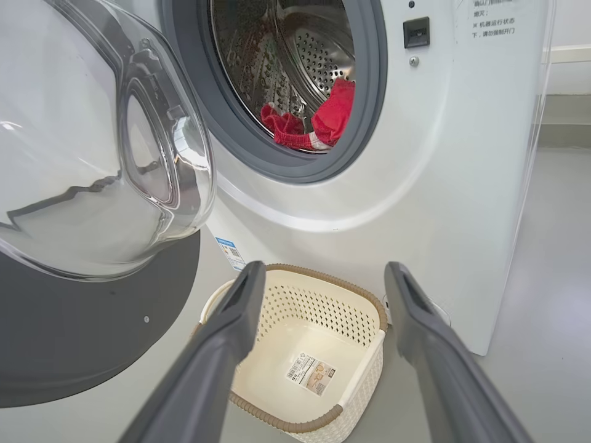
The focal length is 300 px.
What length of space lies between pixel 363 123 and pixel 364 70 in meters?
0.056

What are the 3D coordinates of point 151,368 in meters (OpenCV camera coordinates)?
(-0.298, 0.305, 0.635)

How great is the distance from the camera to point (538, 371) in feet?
1.357

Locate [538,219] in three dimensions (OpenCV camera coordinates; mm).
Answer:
(549, -5, 638)

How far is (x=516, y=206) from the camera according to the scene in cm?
27.5

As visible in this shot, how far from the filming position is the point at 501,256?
31.4 centimetres

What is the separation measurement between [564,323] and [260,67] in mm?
712

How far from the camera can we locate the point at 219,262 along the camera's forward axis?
859 mm

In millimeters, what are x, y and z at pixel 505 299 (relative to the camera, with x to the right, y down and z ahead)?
(382, 144, 521)

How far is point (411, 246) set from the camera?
38.2 cm

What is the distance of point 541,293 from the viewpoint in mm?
506

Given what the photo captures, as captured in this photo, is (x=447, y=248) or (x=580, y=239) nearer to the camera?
(x=447, y=248)

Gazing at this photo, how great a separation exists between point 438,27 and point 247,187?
0.380 meters

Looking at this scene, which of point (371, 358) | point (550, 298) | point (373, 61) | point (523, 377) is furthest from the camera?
point (550, 298)

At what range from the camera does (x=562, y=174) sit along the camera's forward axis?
28.41 inches

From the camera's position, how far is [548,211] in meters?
0.645

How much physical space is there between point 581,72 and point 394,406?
1.050 meters

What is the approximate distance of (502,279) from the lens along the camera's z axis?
0.332 m

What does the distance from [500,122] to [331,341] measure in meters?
0.455

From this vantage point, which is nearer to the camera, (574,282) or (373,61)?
(373,61)

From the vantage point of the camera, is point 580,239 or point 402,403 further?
point 580,239

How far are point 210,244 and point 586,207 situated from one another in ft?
3.190

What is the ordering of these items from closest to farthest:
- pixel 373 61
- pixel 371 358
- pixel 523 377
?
1. pixel 373 61
2. pixel 371 358
3. pixel 523 377
